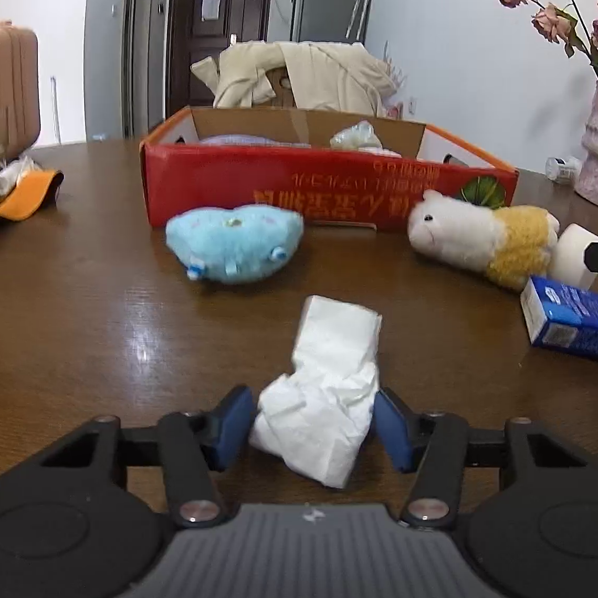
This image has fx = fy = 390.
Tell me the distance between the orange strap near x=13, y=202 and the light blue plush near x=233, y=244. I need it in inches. roughly 11.6in
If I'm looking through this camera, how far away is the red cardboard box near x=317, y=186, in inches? Roughly 11.6in.
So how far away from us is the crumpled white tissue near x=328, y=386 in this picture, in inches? About 5.7in.
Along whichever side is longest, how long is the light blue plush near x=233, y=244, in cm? Approximately 8.5cm.
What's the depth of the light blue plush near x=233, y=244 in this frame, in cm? Looks like 22.4cm.
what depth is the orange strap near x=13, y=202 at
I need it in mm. Somewhere near 313mm.
